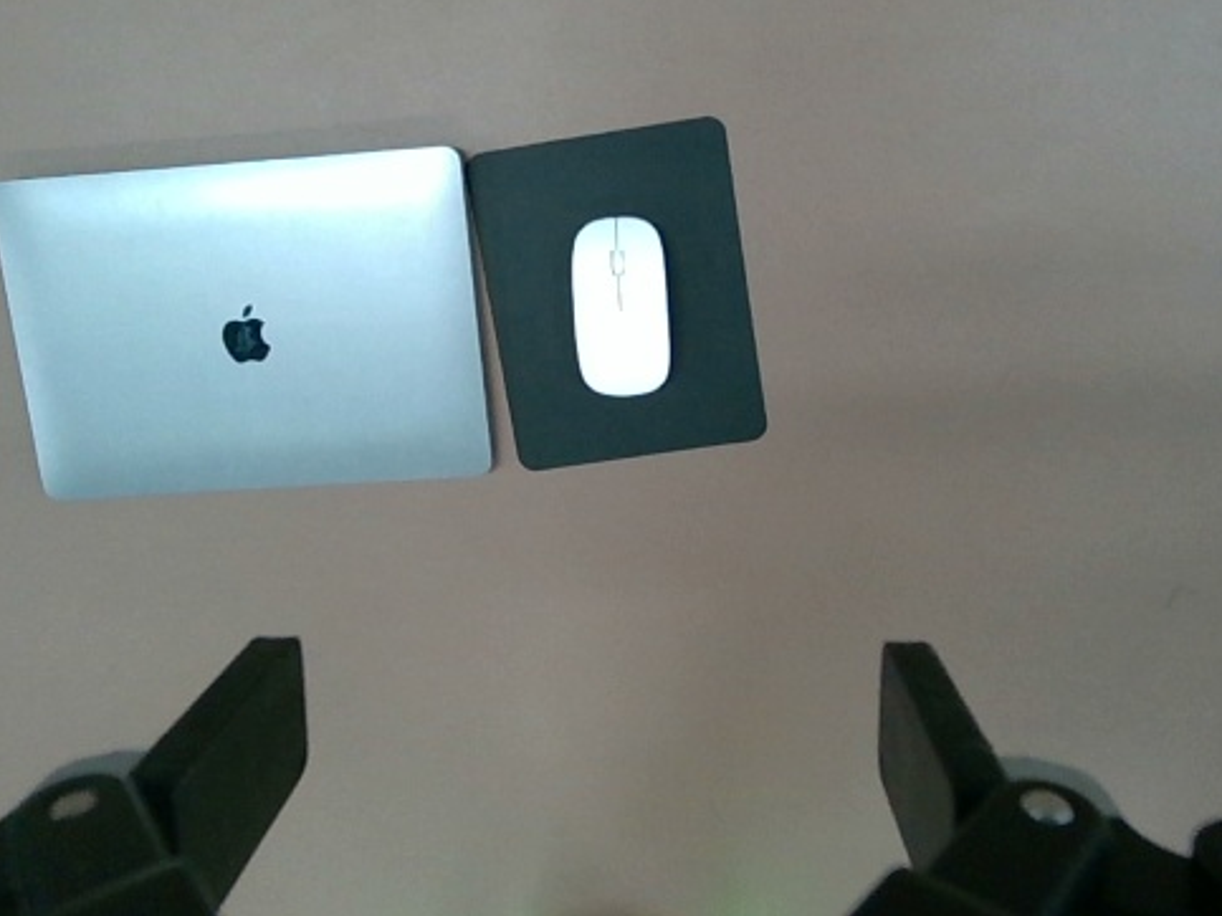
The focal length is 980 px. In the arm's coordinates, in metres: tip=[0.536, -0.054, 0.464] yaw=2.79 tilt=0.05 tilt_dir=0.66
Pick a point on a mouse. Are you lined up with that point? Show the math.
Mouse: at (623, 307)
Where the gripper would land: (656, 328)
Offset right in the picture ≈ -0.020 m
Offset up in the picture ≈ 0.014 m
Picture right, in the arm's axes = (cos(yaw), sin(yaw)) = (cos(2.79), sin(2.79)) = (-0.939, 0.344)
Picture up, in the arm's axes = (-sin(yaw), cos(yaw)) = (-0.344, -0.939)
Move = offset right × picture right + offset up × picture up = -0.020 × (-0.939, 0.344) + 0.014 × (-0.344, -0.939) = (0.014, -0.020) m
Goal = tip + move = (0.536, -0.054) + (0.014, -0.020) = (0.550, -0.074) m
Distance to move = √(0.014² + (-0.020)²) = 0.024 m
Lined up (within 0.02 m)? 0.024 ≥ 0.02, so no
